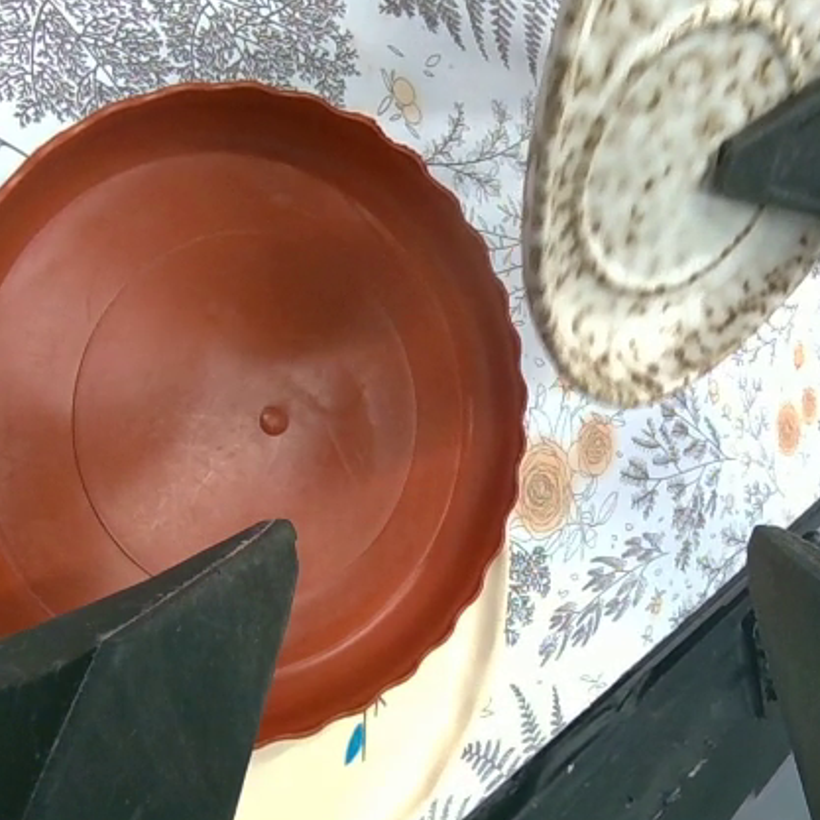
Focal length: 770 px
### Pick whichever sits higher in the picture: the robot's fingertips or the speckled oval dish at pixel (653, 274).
The speckled oval dish at pixel (653, 274) is higher in the picture.

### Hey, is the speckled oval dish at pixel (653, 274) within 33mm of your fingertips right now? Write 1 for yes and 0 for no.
0

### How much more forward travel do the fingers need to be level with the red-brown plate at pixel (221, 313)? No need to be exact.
Around 3in forward.

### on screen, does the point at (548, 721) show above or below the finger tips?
In the photo, the point at (548, 721) is below the finger tips.

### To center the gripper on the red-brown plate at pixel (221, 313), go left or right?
Looks like left.

